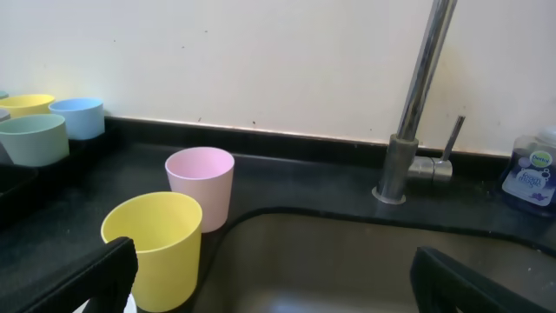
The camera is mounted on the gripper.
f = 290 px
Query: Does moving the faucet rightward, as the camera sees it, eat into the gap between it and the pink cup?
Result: no
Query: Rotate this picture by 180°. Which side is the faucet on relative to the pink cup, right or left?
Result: left
